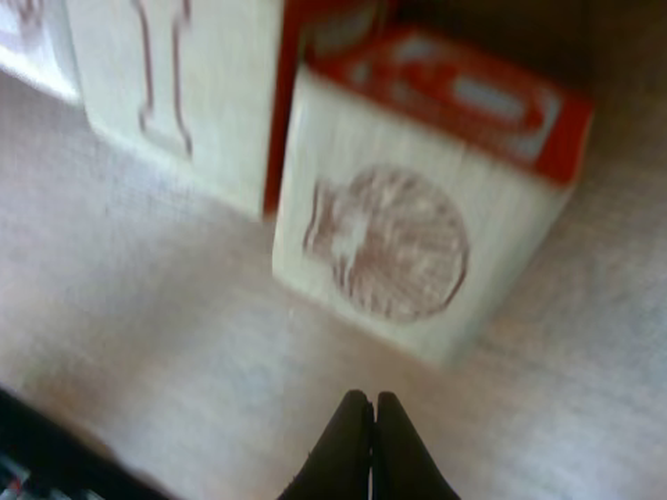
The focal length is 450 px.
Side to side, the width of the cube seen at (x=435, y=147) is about 1 in.
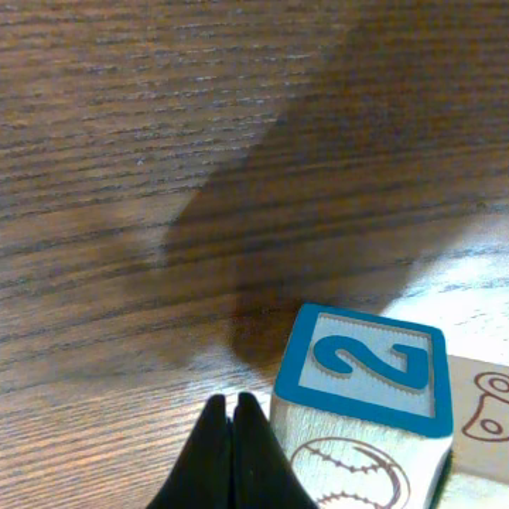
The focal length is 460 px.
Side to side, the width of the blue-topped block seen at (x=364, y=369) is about 1 in.
